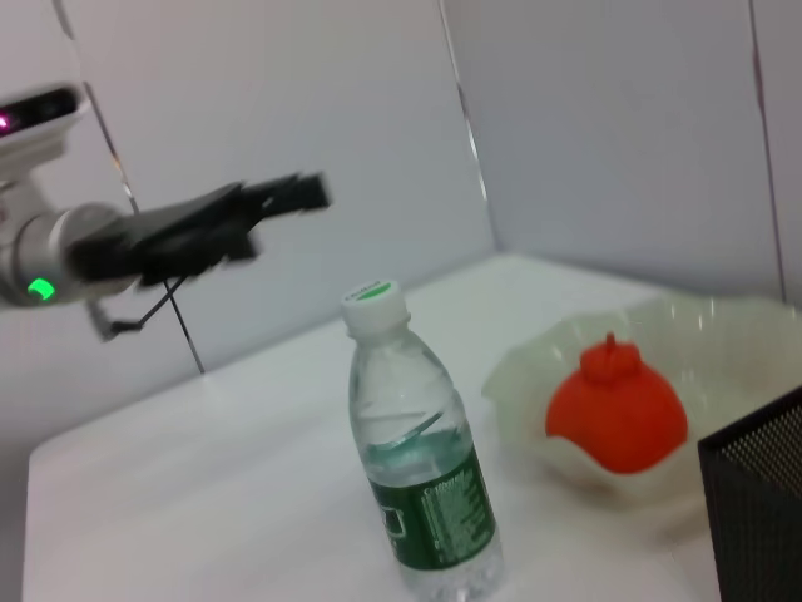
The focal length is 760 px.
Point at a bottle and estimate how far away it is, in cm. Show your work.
Pixel: (420, 465)
Opposite edges: (361, 460), (469, 427)
Size in the image = sqrt((469 - 361)**2 + (460 - 427)**2) = 113 px
Actual size ~ 5.8 cm
Depth = focal length * actual size / size in the image = 760 * 5.8 / 113 = 39.0 cm
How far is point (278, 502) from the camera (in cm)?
55.9
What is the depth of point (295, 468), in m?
0.599
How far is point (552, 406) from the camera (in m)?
0.489
